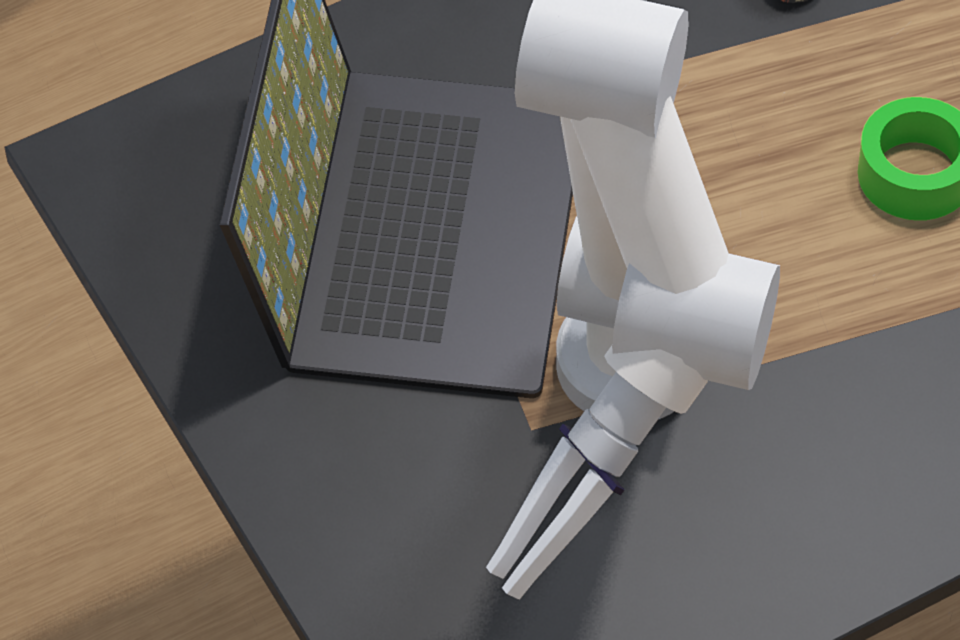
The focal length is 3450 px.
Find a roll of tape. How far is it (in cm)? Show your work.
Position in the image: (900, 184)
Edge pixels: (909, 97), (909, 219)
Size in the image = 219 - 97 = 122 px
Actual size ≈ 11.9 cm
Distance = focal length × actual size / size in the image = 3450 × 11.9 / 122 = 336.5 cm
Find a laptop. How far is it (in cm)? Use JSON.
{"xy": [395, 218], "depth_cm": 323.6}
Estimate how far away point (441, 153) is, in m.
3.279
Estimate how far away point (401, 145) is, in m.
3.285
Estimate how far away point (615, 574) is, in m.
3.025
